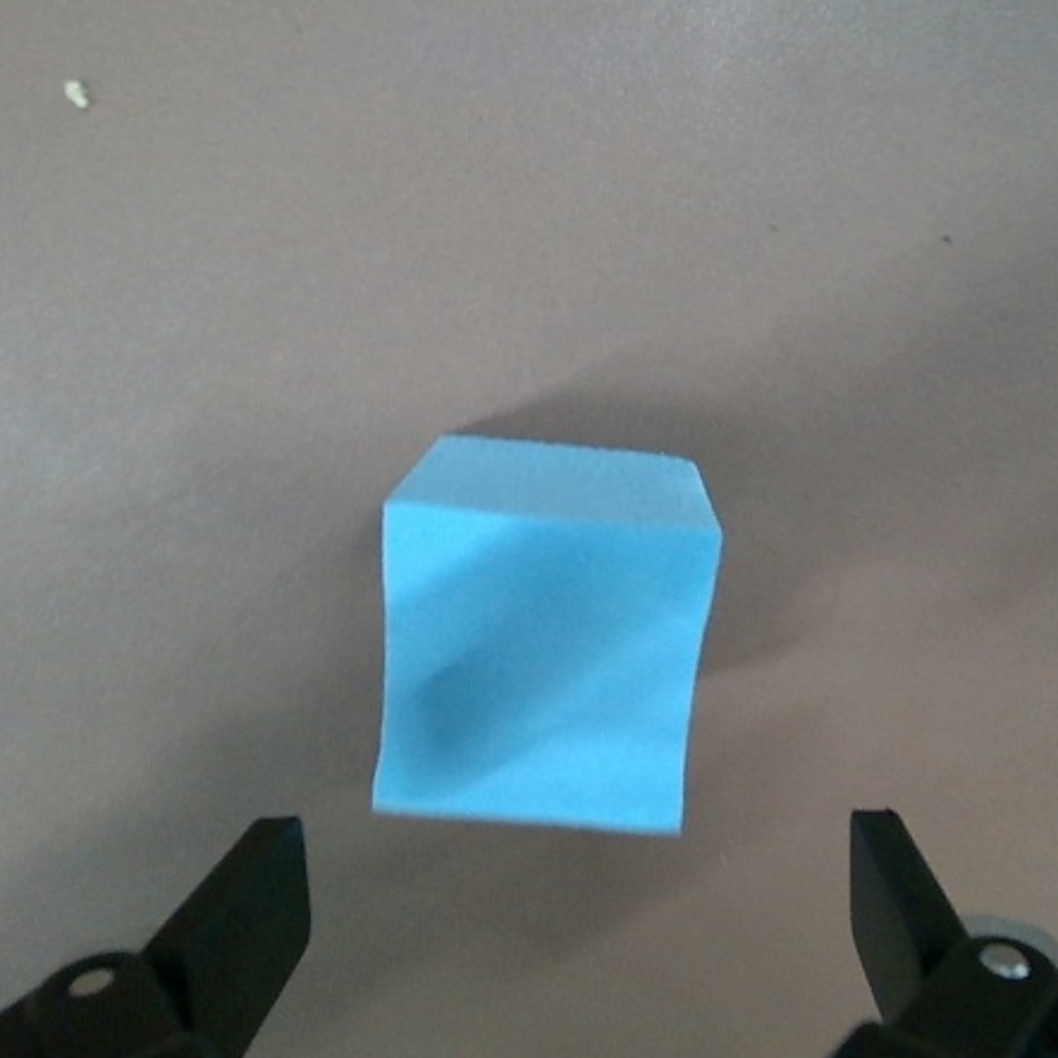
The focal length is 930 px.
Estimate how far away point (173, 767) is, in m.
0.236
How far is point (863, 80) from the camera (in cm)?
19.9
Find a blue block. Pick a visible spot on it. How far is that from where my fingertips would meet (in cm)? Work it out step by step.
Where the fingertips would meet: pixel (580, 829), depth ≈ 16.4 cm
Blue block: pixel (548, 571), depth ≈ 15.0 cm
Ahead = object depth - fingertip depth = 15.0 - 16.4 = -1.4 cm
Right of the fingertips ≈ -0.4 cm
Down from the fingertips ≈ -4.7 cm
Total distance = √(ahead² + right² + down²) = √((-1.4)² + (-0.4)² + (-4.7)²) = 4.9 cm
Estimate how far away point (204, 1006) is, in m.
0.114
